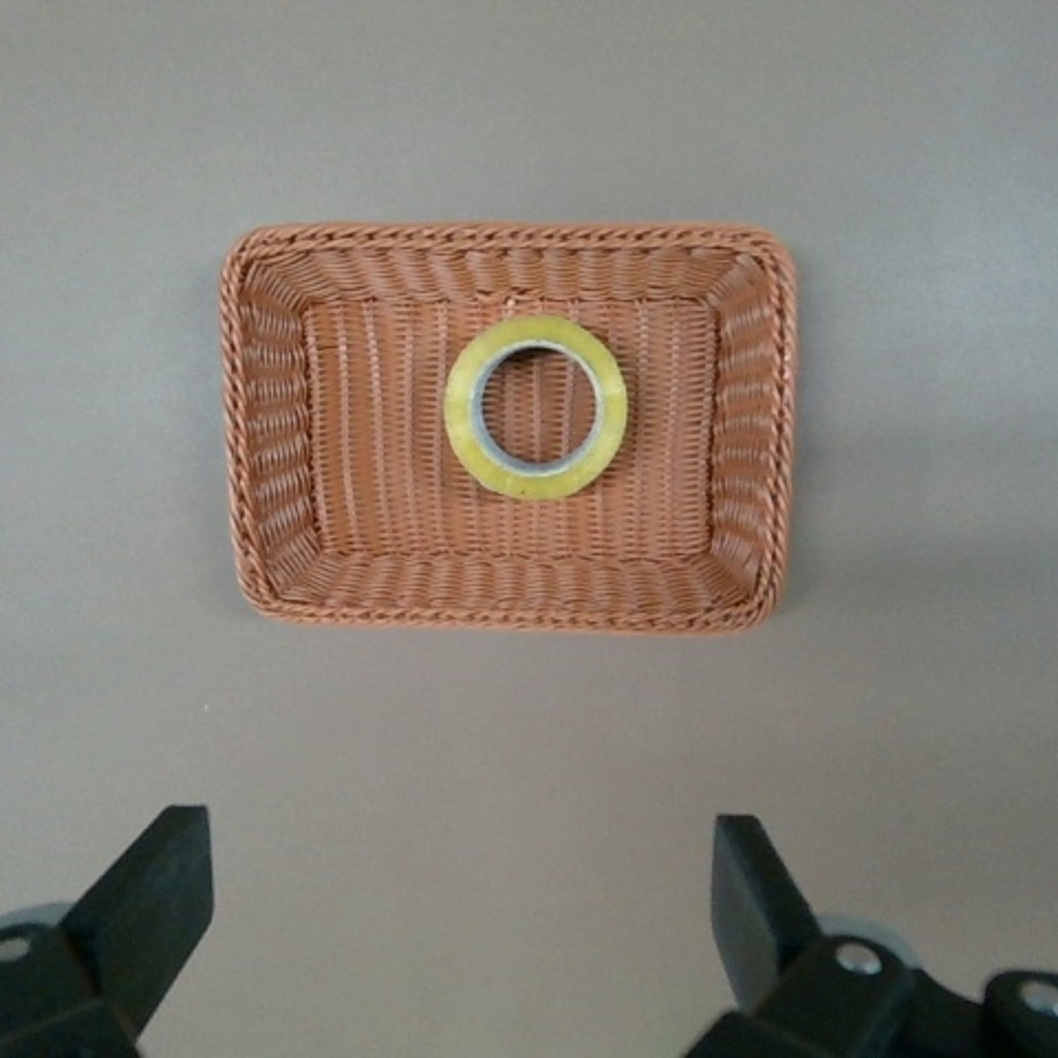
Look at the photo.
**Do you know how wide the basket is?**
approximately 239 millimetres

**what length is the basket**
approximately 338 millimetres

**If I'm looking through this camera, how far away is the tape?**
approximately 563 millimetres

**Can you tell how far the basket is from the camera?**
approximately 555 millimetres

